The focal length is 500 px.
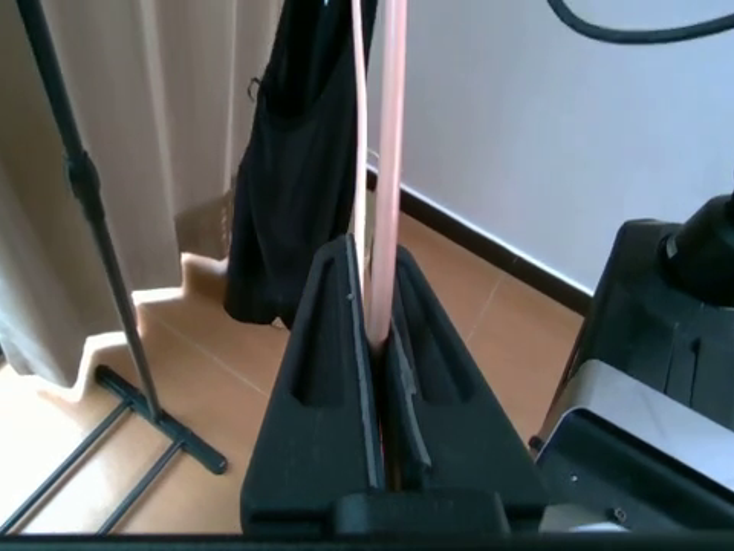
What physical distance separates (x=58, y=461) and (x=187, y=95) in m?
0.85

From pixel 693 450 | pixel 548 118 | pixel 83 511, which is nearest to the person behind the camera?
pixel 693 450

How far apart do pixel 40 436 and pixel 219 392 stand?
414mm

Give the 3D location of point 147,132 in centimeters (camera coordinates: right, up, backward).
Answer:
(-40.8, 26.6, -88.9)

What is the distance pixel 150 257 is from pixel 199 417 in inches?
16.07

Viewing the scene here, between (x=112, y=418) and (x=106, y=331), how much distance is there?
216mm

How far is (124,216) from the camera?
3.289 feet

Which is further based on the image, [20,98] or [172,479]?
[172,479]

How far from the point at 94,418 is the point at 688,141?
1.59 m

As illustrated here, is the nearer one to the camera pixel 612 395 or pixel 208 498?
pixel 612 395

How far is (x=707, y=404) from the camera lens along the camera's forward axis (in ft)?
1.37

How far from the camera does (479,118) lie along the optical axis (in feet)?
4.93

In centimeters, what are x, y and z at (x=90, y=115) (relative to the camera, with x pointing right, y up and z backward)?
(-45.8, 26.5, -78.3)

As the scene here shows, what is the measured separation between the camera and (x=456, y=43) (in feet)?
4.60

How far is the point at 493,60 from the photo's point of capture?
138.2 centimetres

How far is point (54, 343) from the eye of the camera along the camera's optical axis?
989mm

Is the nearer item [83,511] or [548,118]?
[83,511]

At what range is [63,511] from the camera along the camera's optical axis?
1003 mm

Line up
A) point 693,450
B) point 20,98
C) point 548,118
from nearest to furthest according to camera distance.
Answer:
point 693,450 < point 20,98 < point 548,118

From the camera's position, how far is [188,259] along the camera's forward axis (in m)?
1.46

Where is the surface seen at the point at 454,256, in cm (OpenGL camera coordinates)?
(29.6, 6.5, -173.4)

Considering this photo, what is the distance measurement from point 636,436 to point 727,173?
115.3 centimetres

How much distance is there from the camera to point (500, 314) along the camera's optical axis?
1.62 metres
